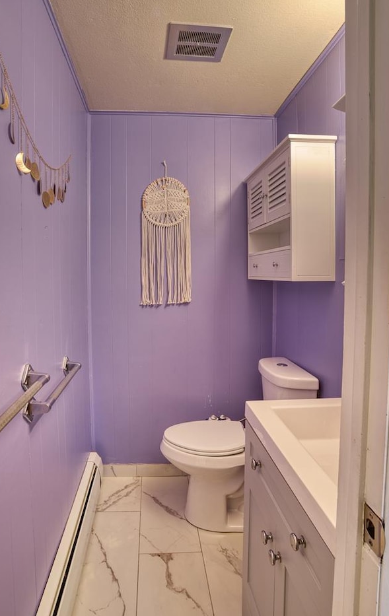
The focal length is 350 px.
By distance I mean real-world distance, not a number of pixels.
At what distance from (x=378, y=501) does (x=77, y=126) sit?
200 centimetres

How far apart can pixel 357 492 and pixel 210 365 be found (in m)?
1.77

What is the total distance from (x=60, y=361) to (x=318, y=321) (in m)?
1.16

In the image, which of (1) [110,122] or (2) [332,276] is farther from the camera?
(1) [110,122]

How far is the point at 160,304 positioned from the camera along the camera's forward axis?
219cm

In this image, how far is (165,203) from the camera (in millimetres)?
2148

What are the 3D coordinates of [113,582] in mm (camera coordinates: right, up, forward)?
(-337, -1150, 1468)

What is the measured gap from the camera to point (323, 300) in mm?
1606

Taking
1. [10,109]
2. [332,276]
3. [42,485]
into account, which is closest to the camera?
[10,109]

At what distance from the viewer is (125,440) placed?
2.22 meters

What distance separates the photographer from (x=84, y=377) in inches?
79.3

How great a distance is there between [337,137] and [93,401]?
1907 millimetres

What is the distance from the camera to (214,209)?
7.22 feet

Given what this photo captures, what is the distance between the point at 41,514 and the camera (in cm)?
117

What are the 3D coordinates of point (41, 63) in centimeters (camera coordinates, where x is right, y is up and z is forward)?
(-53, 85, 124)

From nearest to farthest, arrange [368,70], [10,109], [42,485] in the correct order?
1. [368,70]
2. [10,109]
3. [42,485]

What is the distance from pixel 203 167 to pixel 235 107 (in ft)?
1.22

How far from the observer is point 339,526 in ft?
1.75

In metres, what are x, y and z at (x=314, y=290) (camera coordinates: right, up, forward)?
(0.57, 0.08, 1.69)

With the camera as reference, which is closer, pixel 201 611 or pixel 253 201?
pixel 201 611

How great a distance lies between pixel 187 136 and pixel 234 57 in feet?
1.92

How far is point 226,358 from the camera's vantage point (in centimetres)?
225

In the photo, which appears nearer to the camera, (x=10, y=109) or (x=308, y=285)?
(x=10, y=109)
